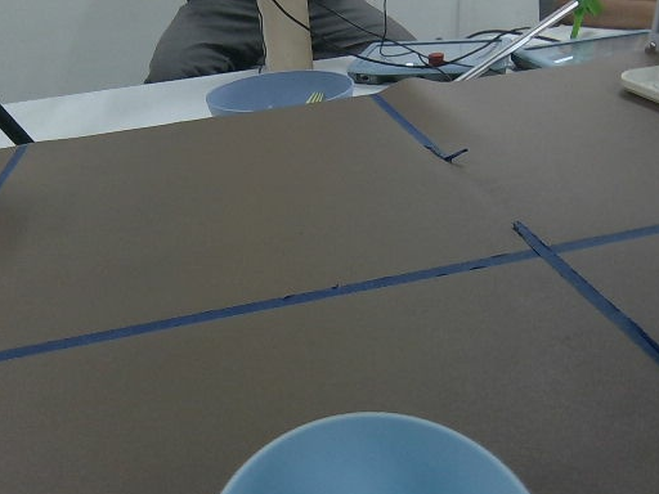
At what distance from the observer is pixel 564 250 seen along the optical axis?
0.382 meters

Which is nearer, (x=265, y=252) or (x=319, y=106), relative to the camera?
(x=265, y=252)

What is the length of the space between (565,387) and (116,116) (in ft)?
3.331

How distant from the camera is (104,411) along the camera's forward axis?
0.291 m

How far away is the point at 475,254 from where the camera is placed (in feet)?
1.268

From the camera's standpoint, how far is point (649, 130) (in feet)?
1.783

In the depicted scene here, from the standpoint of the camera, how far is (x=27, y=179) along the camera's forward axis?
0.577 metres

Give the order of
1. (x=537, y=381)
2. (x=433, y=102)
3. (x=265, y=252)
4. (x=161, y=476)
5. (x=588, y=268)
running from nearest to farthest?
1. (x=161, y=476)
2. (x=537, y=381)
3. (x=588, y=268)
4. (x=265, y=252)
5. (x=433, y=102)

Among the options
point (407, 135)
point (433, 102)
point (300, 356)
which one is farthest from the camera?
point (433, 102)

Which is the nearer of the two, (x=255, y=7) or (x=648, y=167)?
(x=648, y=167)

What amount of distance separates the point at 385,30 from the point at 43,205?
1.137 meters

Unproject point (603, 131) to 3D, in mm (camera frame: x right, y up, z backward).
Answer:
(249, 105, -551)

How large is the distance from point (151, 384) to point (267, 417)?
69 mm

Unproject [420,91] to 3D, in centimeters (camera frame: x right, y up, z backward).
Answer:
(10.6, 18.1, -70.7)

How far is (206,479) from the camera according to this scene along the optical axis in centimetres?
24.9

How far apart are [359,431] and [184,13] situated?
4.794 feet

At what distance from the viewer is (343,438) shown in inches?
7.08

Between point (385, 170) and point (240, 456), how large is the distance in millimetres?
317

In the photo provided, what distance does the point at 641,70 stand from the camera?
0.659m

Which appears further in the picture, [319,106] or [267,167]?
[319,106]

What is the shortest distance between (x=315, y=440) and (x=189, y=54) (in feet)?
4.299

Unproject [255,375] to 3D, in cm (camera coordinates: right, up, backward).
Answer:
(-3.8, -6.6, -30.4)

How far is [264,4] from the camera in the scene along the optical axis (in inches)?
47.45
